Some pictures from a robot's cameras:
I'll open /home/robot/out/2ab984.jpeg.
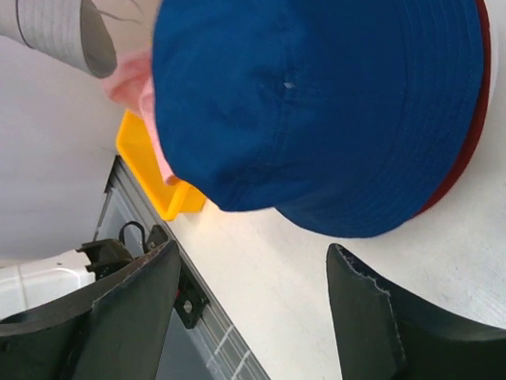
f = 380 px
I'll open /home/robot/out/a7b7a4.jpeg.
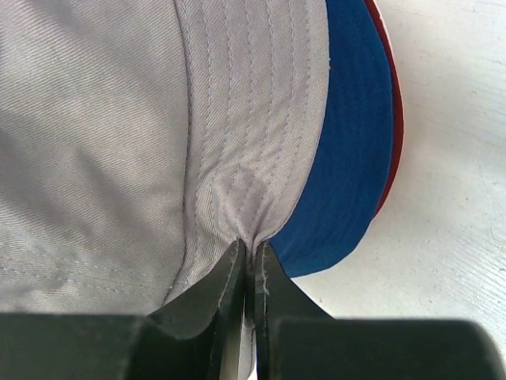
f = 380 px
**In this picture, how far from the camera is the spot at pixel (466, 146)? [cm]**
24.9

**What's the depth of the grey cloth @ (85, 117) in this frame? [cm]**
13.7

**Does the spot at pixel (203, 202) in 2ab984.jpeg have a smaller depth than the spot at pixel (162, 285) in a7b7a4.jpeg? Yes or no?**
No.

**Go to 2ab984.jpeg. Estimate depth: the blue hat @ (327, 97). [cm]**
19.9

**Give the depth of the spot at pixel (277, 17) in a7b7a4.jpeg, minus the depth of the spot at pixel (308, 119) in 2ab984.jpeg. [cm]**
-5.3

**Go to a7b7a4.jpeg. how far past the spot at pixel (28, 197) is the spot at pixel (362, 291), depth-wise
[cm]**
18.0

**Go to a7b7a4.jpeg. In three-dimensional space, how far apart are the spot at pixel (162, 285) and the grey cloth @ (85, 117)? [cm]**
7.3

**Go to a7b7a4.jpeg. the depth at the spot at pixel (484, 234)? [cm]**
24.5

